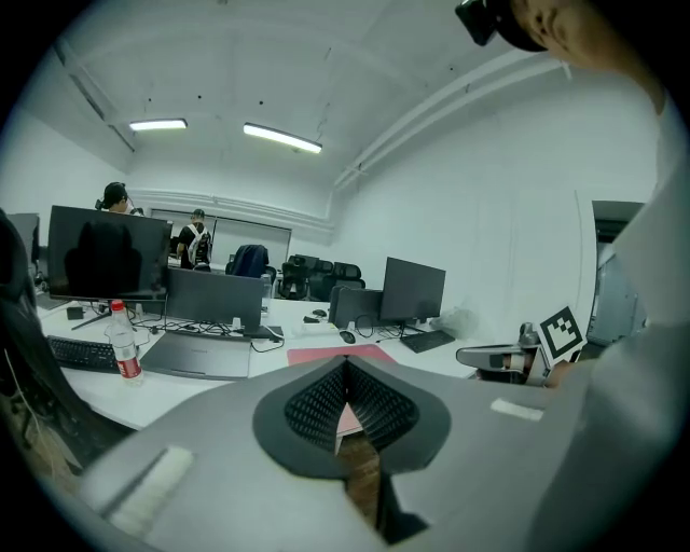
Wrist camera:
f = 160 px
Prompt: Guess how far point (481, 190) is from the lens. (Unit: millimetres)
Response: Depth: 1037 millimetres.

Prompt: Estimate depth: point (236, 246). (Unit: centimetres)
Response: 326.1 centimetres or so.

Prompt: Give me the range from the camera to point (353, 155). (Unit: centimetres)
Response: The depth is 271.4 centimetres.

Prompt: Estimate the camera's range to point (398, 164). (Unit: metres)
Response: I'd say 2.045 metres.

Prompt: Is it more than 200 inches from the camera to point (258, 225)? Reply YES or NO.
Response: NO.

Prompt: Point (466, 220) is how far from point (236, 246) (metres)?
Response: Around 4.053 metres, point to point.

